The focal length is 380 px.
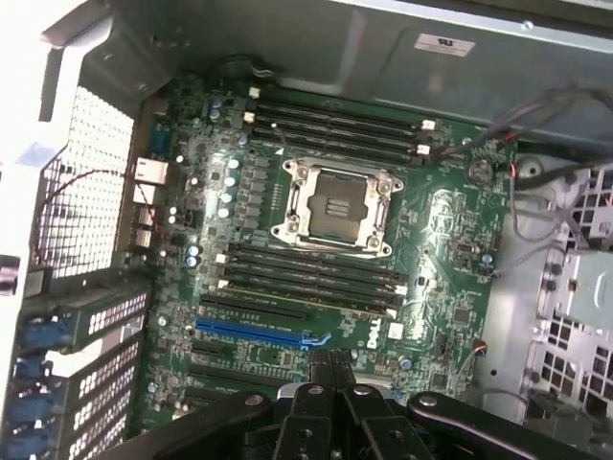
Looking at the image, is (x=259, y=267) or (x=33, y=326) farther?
(x=259, y=267)

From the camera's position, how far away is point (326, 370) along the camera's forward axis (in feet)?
0.412

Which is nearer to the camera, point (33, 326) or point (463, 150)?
point (33, 326)

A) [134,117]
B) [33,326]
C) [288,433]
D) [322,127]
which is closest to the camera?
[288,433]

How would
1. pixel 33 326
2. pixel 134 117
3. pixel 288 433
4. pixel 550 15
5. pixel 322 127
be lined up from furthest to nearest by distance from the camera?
pixel 322 127 > pixel 134 117 > pixel 33 326 > pixel 550 15 > pixel 288 433

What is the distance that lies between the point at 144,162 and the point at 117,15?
0.119m

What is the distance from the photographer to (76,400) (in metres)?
0.223

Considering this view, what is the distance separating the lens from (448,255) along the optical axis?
32.2 centimetres

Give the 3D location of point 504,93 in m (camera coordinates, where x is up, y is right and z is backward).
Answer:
(0.098, 0.138, -0.259)

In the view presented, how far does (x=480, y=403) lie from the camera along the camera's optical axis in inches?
13.03

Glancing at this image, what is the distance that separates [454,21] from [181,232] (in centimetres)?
24.6

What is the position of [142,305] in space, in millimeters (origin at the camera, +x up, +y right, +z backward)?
(-57, -132, -304)

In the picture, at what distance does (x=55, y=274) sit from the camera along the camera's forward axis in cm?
21.8

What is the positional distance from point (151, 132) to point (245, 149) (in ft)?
0.249

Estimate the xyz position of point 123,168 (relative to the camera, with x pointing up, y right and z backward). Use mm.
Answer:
(49, -134, -275)

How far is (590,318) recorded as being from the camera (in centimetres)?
24.7

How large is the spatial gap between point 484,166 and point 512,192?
0.031 m

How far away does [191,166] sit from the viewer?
1.043 ft

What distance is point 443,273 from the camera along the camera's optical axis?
12.69 inches

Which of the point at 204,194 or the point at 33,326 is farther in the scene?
the point at 204,194

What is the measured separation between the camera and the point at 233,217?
31.8 cm

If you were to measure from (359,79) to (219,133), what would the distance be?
0.402 feet

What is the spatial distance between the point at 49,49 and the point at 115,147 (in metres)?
0.084
